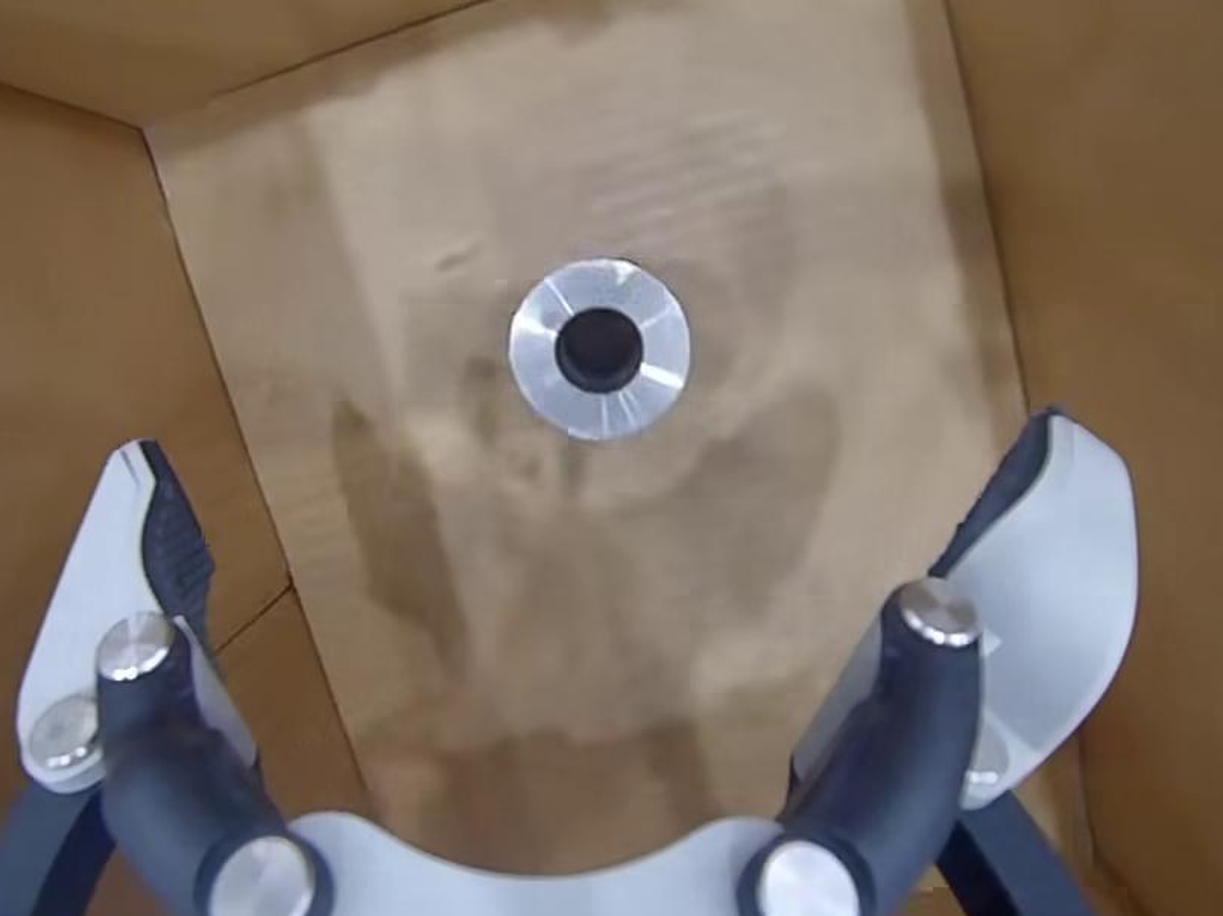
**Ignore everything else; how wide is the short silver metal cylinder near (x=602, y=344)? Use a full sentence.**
The width of the short silver metal cylinder near (x=602, y=344) is 3.8 centimetres.

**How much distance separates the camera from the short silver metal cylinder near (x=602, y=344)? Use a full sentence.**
Along the camera's viewing axis, the short silver metal cylinder near (x=602, y=344) is 15.5 centimetres out.

